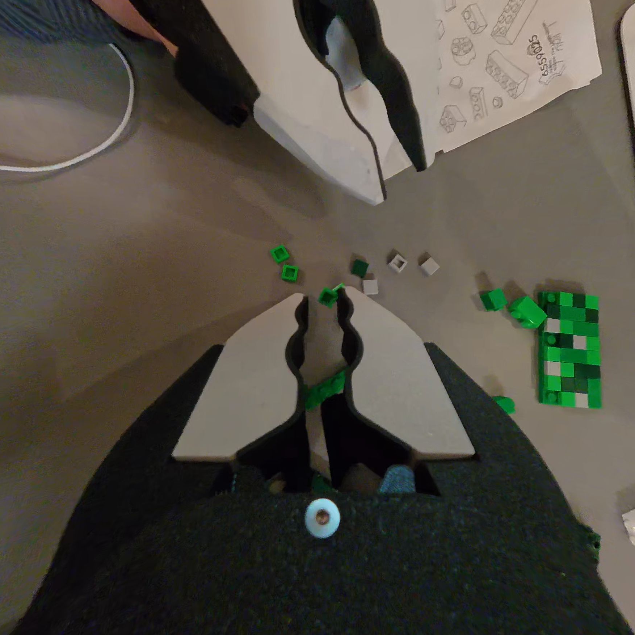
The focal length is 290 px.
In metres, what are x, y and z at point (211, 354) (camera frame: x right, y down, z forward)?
(-0.032, 0.012, 0.092)

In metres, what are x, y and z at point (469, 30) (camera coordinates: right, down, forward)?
(0.095, -0.177, 0.176)

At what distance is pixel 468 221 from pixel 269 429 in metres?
0.17

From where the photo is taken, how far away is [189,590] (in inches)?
1.68

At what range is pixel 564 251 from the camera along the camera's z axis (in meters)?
0.17

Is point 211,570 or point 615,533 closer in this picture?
point 211,570

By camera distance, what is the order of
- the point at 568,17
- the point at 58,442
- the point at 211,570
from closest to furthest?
the point at 211,570 < the point at 58,442 < the point at 568,17

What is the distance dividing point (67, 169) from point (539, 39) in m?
0.28

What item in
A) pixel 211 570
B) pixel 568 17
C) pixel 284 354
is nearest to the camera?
pixel 211 570

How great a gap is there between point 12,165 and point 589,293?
332 mm

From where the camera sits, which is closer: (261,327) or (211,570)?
(211,570)

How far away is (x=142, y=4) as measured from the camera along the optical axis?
8.4cm

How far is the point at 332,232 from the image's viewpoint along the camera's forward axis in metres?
0.17

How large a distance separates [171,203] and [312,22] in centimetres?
10.6

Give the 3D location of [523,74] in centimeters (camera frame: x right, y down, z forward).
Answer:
(13.1, -15.4, 17.9)

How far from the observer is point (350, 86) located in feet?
0.46

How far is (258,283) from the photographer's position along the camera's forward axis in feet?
0.53

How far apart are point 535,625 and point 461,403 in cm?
4.1

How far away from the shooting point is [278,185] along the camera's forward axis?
167 millimetres

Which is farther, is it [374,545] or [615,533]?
[615,533]

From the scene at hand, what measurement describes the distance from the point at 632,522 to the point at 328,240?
0.735 feet

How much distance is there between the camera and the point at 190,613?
0.04 m

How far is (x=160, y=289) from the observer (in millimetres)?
157
